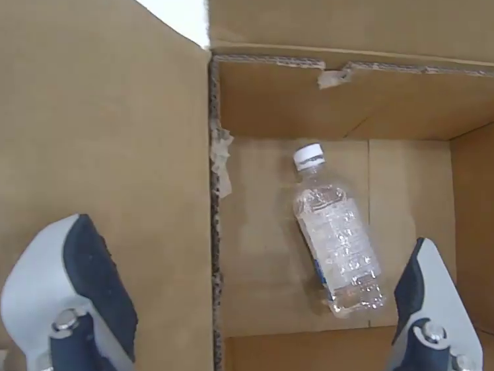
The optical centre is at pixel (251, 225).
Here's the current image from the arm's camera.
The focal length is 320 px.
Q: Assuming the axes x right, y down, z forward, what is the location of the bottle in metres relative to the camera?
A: (0.078, -0.003, 0.329)
